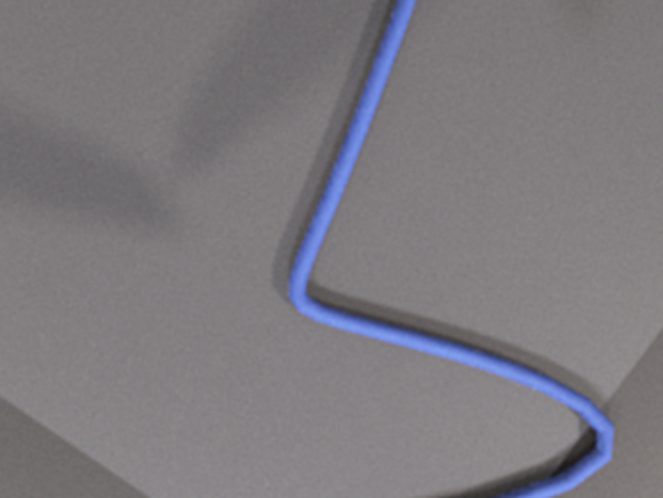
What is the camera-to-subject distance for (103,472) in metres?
0.157

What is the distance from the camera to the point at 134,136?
0.156 m

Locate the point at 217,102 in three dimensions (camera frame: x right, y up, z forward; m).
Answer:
(-0.020, 0.025, 0.157)

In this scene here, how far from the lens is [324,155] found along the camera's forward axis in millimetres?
159

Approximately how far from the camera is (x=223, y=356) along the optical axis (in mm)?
158

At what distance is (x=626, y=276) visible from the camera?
0.164 metres

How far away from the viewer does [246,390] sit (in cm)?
15.9

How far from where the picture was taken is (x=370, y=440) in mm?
161

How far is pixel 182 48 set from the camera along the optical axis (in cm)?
15.6

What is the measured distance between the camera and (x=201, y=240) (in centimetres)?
15.7
